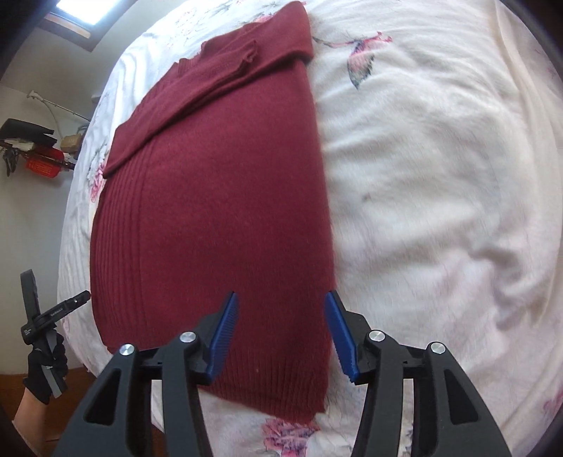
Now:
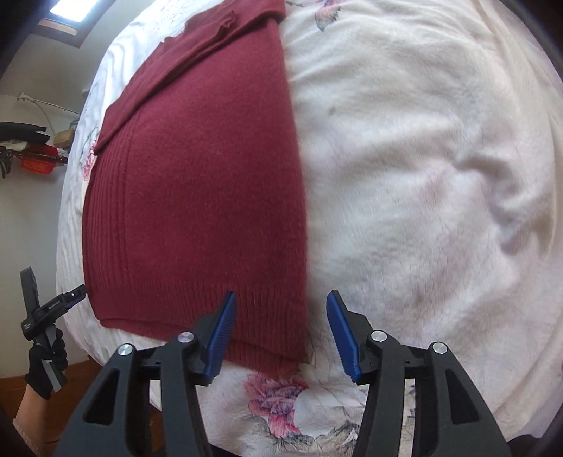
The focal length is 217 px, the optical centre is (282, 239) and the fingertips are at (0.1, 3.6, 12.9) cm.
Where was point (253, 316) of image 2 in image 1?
[277, 377]
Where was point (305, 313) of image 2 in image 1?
[325, 379]
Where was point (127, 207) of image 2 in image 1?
[142, 251]
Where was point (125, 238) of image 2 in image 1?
[140, 281]
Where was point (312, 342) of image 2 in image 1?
[328, 398]
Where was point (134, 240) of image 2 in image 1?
[151, 287]
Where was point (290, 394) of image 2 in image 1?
[303, 434]
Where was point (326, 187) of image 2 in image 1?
[354, 279]
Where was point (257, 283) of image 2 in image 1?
[282, 353]
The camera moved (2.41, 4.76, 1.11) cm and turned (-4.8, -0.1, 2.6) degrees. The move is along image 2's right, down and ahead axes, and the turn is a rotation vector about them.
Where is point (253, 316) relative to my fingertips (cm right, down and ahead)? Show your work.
Match in image 1: (277, 377)
Lens distortion: too large to triangulate
Depth by eye ≈ 16.1 cm
Right of the camera ≈ -2.3 cm
Down from the camera ≈ 6.0 cm
From the fingertips = (right, down, depth) − fingertips = (-2.3, 6.0, 16.1) − (0.1, 3.6, 12.9) = (-2.4, 2.4, 3.2) cm
Between the fingers? no
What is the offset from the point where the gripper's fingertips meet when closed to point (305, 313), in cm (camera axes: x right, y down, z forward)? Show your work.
Match in image 1: (325, 379)
Lens distortion: too large to triangulate
Depth by eye ≈ 14.2 cm
Right of the camera ≈ 1.6 cm
Down from the camera ≈ 5.0 cm
From the fingertips = (right, down, depth) − fingertips = (1.6, 5.0, 14.2) − (0.1, 3.6, 12.9) = (1.5, 1.4, 1.3) cm
Between the fingers? maybe
